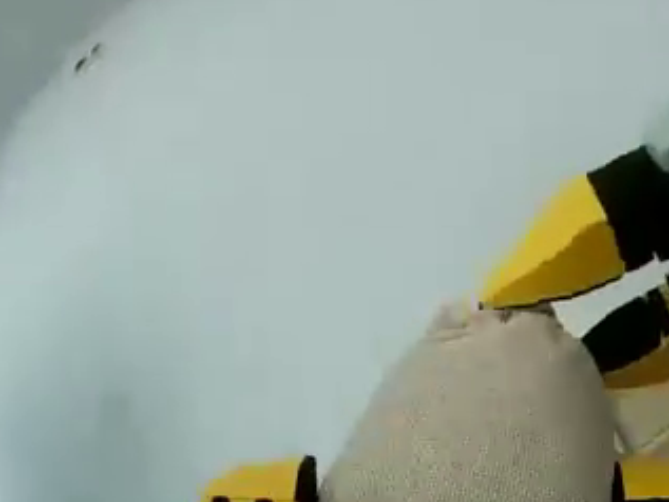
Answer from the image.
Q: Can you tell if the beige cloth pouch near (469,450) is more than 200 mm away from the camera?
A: nope
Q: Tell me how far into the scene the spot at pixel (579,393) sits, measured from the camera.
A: 9.2 cm
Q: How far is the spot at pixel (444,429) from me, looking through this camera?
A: 9.2 cm
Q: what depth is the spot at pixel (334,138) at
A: 70.8 cm
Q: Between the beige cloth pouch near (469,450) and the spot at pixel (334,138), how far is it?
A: 66.2 cm
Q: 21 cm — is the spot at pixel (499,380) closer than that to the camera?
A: yep
